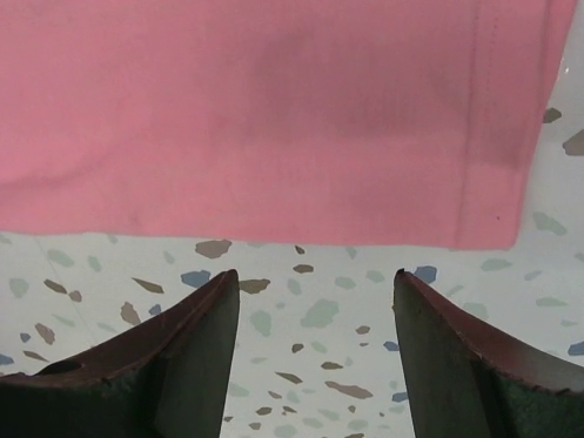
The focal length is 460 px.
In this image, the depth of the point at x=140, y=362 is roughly 8 cm.
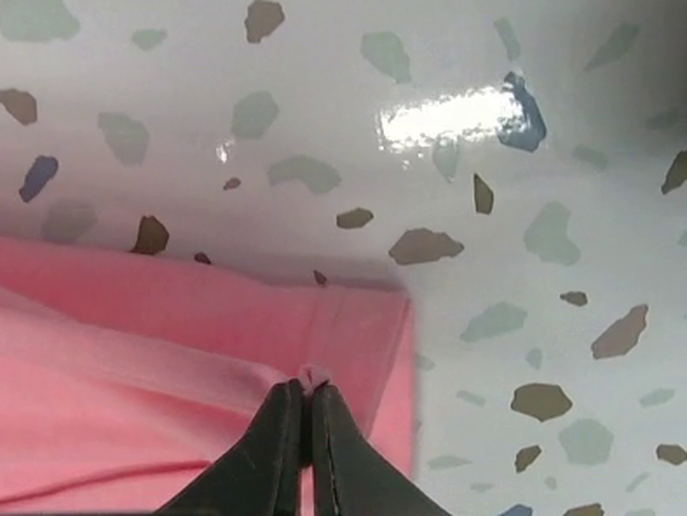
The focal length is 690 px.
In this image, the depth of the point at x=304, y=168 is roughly 19 cm.
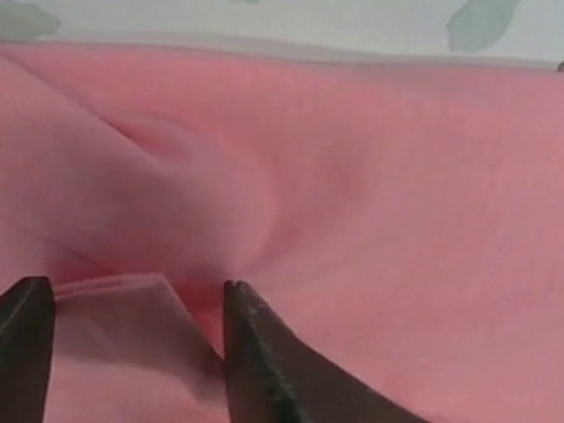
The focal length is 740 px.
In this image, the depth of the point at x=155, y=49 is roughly 15 cm.
